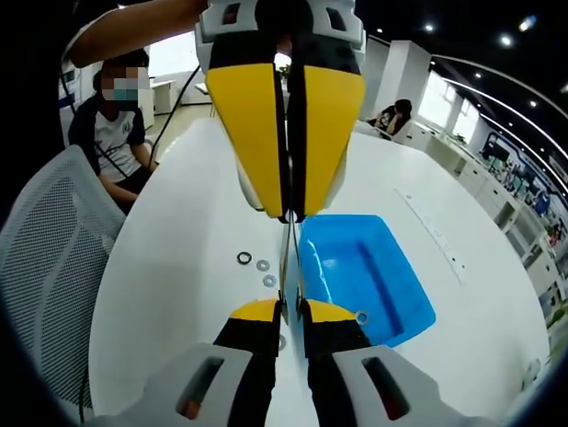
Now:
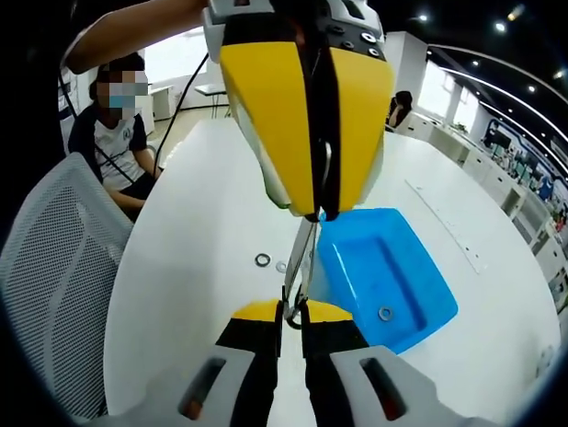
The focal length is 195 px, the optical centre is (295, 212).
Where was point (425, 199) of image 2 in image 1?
[413, 207]
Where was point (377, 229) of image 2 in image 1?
[359, 235]
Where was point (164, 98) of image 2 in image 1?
[165, 93]
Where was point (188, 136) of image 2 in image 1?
[185, 134]
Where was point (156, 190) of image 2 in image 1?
[150, 185]
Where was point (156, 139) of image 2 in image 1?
[155, 133]
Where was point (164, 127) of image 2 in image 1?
[163, 122]
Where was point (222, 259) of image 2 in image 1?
[207, 256]
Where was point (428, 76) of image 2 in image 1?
[430, 86]
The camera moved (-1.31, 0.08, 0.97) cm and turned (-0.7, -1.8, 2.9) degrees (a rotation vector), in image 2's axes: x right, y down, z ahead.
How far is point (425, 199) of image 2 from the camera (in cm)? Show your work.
Same point in image 1: (413, 207)
Lens distortion: too large to triangulate
Depth ≈ 38.6 cm
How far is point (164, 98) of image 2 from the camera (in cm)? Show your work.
Same point in image 1: (165, 93)
Lens distortion: too large to triangulate
Depth ≈ 277.0 cm
